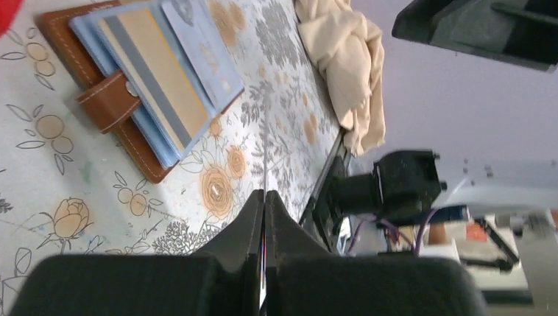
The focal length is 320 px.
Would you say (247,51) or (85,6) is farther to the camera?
(247,51)

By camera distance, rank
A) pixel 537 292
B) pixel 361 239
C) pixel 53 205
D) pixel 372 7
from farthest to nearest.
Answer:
pixel 537 292 → pixel 372 7 → pixel 361 239 → pixel 53 205

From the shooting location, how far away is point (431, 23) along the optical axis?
159 mm

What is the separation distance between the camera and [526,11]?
165 millimetres

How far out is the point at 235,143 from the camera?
28.9cm

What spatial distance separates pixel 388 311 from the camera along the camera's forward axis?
0.030 meters

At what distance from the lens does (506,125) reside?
662 millimetres

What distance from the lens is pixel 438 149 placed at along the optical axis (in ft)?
2.382

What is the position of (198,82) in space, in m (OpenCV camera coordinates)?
(-0.062, -0.057, 0.240)

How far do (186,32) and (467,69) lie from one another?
612 mm

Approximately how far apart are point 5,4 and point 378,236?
0.773 metres

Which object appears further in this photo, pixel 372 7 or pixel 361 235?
pixel 372 7

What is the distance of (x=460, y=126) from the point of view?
2.267 feet

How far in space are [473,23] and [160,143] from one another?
0.597ft

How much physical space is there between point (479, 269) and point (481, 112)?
102.9 cm

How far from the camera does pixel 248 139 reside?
1.020 feet

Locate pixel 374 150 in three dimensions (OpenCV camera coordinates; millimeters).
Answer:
(230, -18, 774)

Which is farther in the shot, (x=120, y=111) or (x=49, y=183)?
(x=120, y=111)

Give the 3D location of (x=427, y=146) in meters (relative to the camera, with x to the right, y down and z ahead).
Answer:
(0.339, -0.027, 0.731)

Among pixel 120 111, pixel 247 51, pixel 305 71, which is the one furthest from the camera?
pixel 305 71

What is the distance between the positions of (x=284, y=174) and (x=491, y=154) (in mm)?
560

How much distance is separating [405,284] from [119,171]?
0.174 m

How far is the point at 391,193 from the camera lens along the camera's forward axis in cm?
42.2
